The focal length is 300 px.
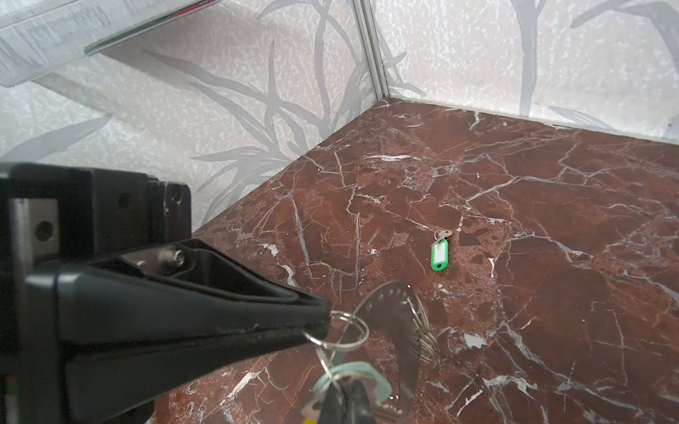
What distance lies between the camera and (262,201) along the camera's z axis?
0.644 m

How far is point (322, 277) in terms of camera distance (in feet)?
1.416

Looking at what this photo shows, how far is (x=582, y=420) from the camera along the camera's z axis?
229 mm

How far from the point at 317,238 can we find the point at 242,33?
0.450m

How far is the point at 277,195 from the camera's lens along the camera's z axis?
64.0 centimetres

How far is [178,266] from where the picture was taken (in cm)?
12.5

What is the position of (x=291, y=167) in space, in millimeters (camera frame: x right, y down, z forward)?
(-115, -97, 711)

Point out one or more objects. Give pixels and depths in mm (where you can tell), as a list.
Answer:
- large thin grey metal keyring [389,297]
- small double-looped wire split ring [342,328]
- small key [369,378]
- red-brown marbled tabletop [593,240]: 330 mm

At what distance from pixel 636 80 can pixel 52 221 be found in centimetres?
62.1

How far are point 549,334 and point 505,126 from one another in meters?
0.369

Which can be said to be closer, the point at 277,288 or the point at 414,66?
the point at 277,288

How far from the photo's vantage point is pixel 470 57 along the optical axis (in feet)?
1.955

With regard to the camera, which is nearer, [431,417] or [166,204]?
[166,204]

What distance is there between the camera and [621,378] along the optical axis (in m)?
0.239

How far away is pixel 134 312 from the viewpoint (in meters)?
0.088

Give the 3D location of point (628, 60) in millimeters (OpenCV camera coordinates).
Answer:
(396, -194, 412)

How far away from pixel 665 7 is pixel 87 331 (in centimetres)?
60.1
